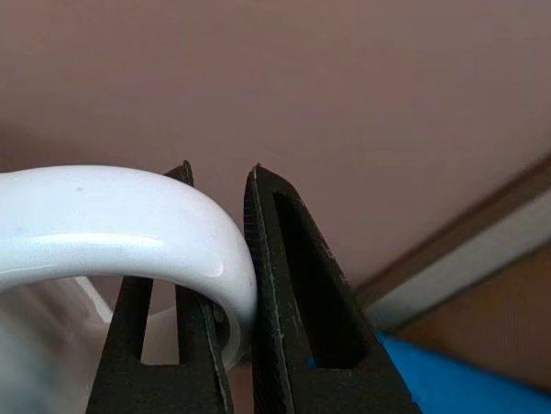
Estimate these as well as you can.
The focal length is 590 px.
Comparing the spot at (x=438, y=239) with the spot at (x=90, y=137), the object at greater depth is the spot at (x=438, y=239).
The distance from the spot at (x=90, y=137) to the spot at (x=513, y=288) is 0.37 m.
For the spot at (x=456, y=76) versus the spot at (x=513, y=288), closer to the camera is the spot at (x=456, y=76).
